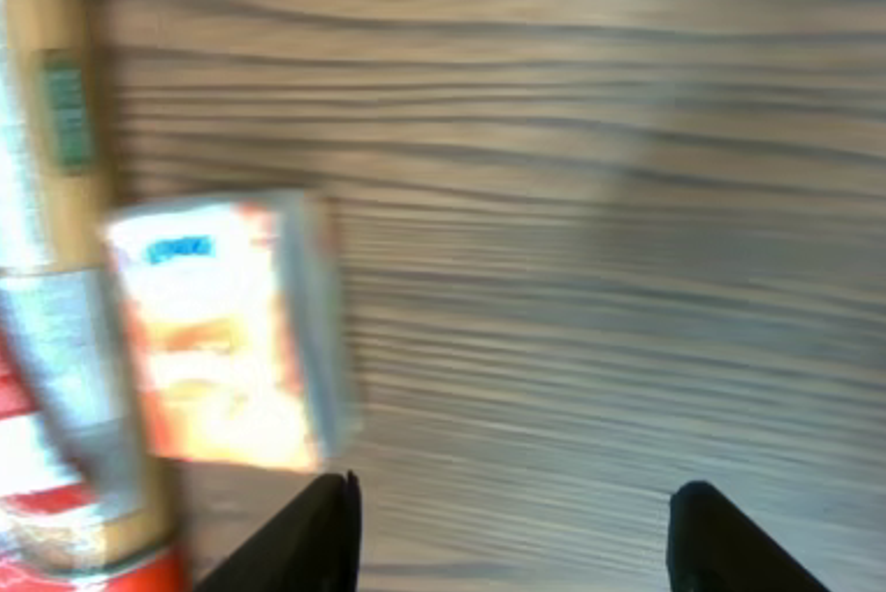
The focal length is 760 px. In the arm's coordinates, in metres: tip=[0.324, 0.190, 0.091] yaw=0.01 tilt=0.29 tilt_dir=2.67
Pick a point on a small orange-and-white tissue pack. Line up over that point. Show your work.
Small orange-and-white tissue pack: pixel (226, 256)
Going straight down, the gripper lands at: (624, 269)
Error right in the image ~ -0.096 m
Error up in the image ~ 0.002 m
Image right, in the arm's axes = (cos(yaw), sin(yaw)) = (cos(0.01), sin(0.01)) = (1.000, 0.010)
Image up, in the arm's axes = (-sin(yaw), cos(yaw)) = (-0.010, 1.000)
Move = error right * image right + error up * image up = -0.096 * (1.000, 0.010) + 0.002 * (-0.010, 1.000) = (-0.096, 0.001) m
Target = tip + move = (0.324, 0.190) + (-0.096, 0.001) = (0.228, 0.191) m
Distance to move = sqrt((-0.096)**2 + 0.001**2) = 0.096 m
Lined up already (within 0.02 m)? 0.096 >= 0.02, so no
